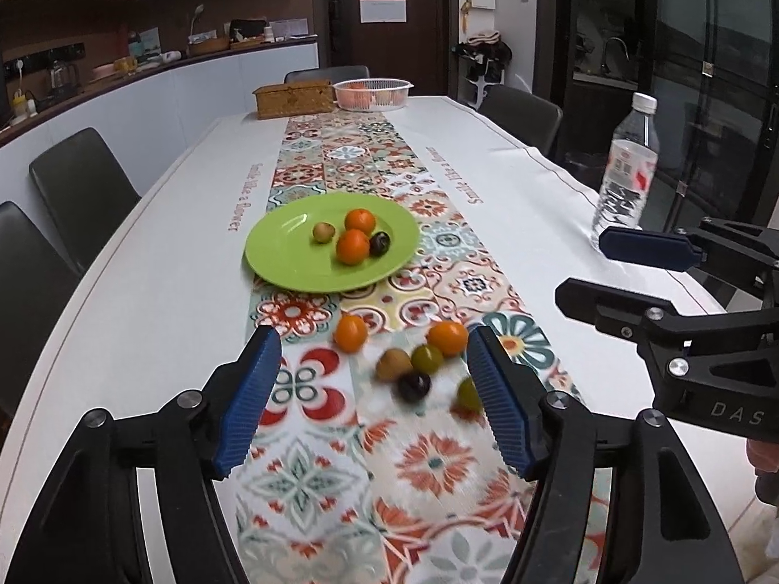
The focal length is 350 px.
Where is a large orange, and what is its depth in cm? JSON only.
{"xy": [354, 241], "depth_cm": 39.1}
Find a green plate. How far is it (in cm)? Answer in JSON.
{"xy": [284, 253], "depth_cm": 42.9}
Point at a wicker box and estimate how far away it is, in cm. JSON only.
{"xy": [306, 97], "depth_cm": 104.8}
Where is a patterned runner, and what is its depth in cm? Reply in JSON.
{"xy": [363, 493], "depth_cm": 19.8}
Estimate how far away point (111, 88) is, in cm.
104.5
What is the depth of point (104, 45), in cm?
138.8
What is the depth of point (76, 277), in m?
0.660
